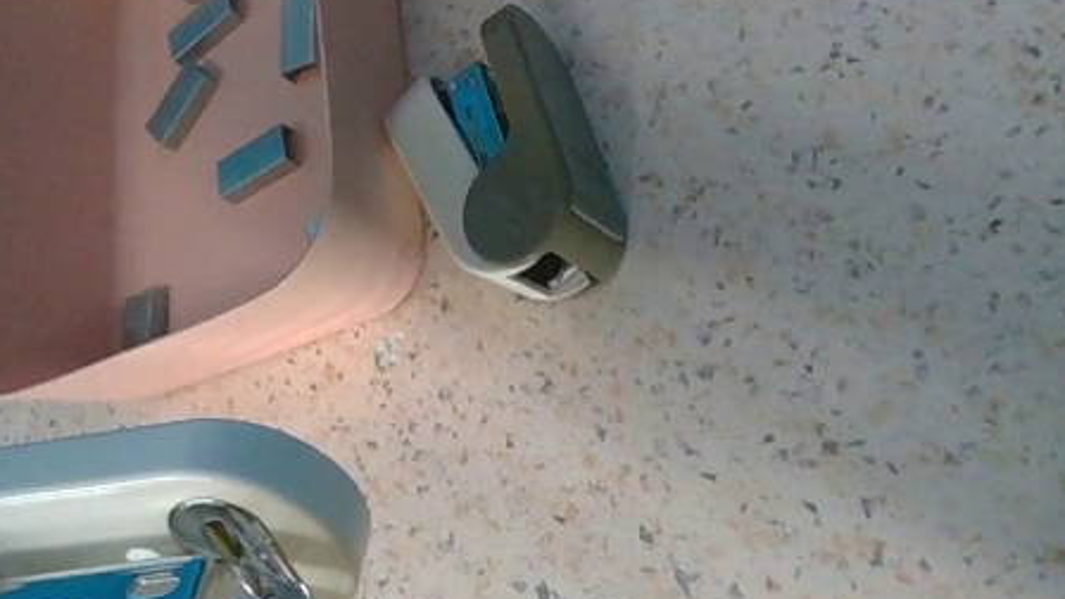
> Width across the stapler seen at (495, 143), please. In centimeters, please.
4.1
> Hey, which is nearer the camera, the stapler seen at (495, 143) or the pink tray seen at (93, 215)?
stapler
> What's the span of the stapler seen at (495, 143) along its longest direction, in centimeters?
5.7
